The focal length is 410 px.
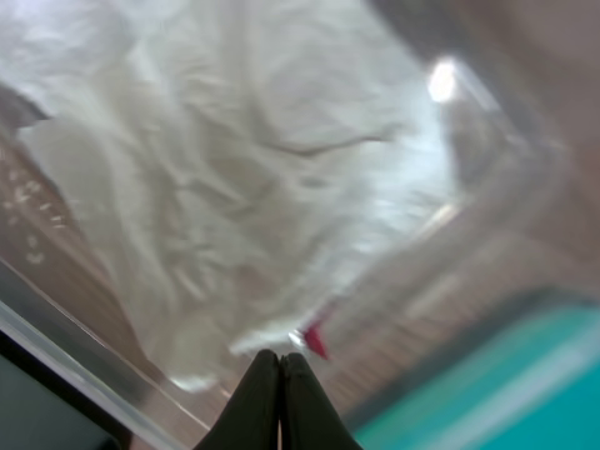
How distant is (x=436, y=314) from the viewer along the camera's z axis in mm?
233

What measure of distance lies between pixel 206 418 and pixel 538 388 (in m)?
0.200

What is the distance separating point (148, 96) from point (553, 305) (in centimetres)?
24.1

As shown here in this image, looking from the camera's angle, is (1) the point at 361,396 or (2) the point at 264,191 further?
(1) the point at 361,396

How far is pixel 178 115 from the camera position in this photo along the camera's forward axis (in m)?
0.186

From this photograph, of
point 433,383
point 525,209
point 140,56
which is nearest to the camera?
point 140,56

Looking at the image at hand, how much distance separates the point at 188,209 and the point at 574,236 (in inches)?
8.07

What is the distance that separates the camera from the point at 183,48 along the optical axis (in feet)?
0.593

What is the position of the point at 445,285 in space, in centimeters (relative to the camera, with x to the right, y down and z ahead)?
(8.0, 3.4, 22.8)

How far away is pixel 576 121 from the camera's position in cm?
20.7

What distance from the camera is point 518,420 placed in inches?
9.92

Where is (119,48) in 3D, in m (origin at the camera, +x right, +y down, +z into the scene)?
(-0.082, -0.080, 0.179)

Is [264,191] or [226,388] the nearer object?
[264,191]

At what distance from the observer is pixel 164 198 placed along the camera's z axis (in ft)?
0.650

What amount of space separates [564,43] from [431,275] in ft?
0.421

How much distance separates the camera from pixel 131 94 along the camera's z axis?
0.184 metres

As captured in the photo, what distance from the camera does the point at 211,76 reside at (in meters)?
0.184

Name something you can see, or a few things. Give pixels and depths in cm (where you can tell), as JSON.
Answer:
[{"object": "napkin", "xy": [243, 163], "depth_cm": 19.2}, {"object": "wrapper", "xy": [315, 338]}]
